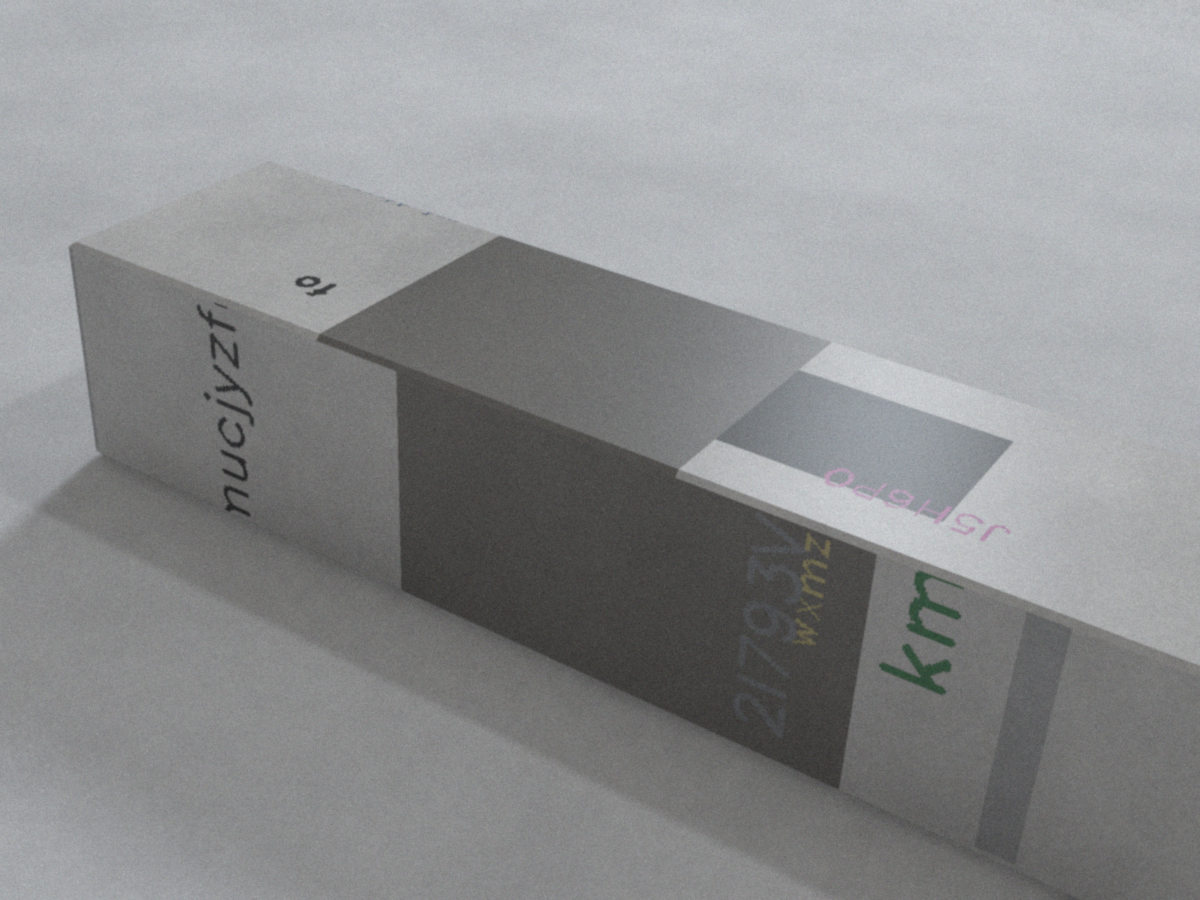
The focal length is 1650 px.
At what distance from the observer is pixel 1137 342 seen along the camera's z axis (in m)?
0.319

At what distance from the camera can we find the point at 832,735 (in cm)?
20.4

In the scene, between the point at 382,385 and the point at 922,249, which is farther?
the point at 922,249

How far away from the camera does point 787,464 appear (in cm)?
20.3

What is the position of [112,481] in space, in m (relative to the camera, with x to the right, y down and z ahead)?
(-0.078, 0.005, 0.262)

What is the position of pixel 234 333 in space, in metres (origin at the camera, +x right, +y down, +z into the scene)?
(-0.052, -0.017, 0.236)

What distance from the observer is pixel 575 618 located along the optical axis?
22.1cm

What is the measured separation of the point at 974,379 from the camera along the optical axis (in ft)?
0.996

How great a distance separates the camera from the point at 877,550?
0.620 feet

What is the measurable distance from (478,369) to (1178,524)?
0.297 ft

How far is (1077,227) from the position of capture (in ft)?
1.201

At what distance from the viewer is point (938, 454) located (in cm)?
20.7

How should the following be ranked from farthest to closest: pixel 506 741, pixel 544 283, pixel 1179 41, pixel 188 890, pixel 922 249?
1. pixel 1179 41
2. pixel 922 249
3. pixel 544 283
4. pixel 506 741
5. pixel 188 890

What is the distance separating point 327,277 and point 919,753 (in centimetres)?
10.9

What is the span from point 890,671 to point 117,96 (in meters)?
0.288

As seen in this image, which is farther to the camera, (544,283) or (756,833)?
(544,283)

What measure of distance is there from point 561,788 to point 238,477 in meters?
0.076

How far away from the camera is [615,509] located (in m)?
0.209

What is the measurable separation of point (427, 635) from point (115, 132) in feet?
0.681

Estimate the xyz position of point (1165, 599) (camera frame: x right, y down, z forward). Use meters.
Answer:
(0.063, 0.017, 0.182)

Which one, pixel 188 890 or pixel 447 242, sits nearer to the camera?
pixel 188 890

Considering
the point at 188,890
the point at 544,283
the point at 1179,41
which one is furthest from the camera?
the point at 1179,41

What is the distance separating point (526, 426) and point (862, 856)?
68mm
